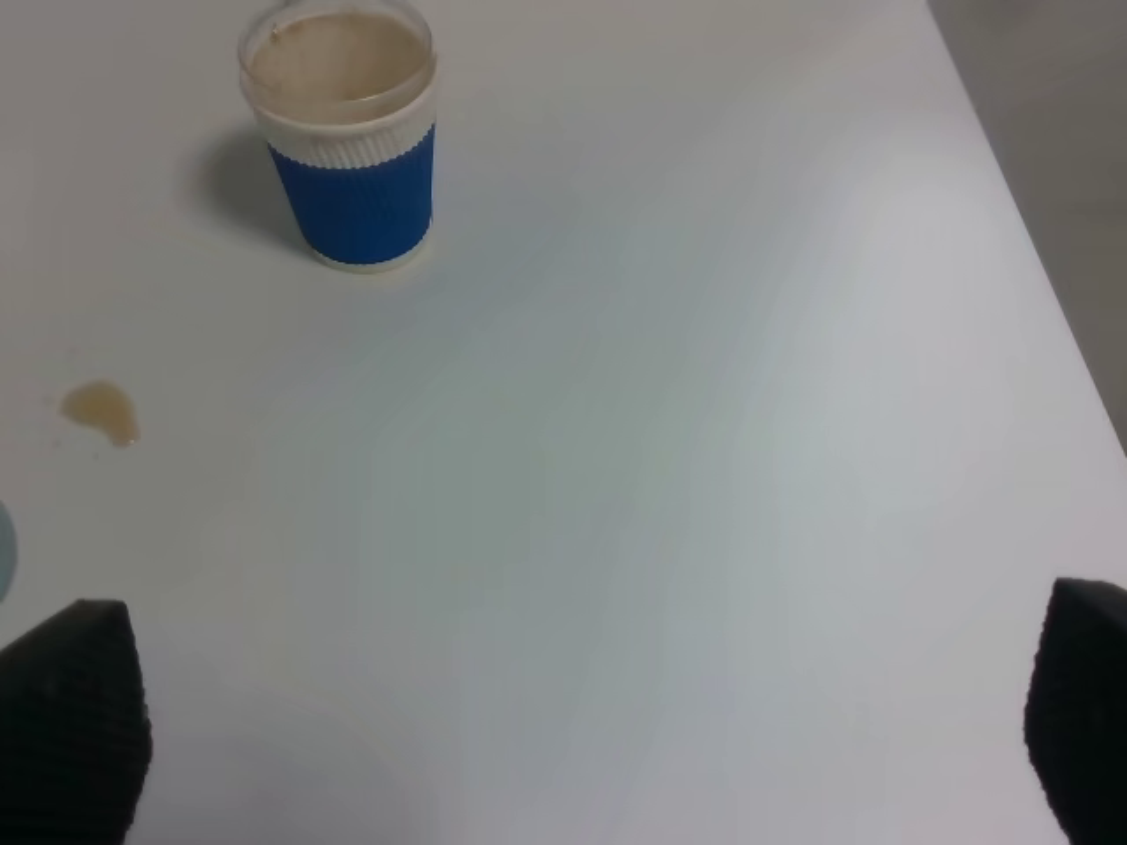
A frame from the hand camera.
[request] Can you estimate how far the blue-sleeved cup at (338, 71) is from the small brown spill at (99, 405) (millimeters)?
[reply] 165
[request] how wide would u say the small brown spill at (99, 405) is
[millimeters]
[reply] 18
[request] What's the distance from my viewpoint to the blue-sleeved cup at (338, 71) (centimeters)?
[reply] 43.7
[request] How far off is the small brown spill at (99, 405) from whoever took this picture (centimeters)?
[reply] 41.2
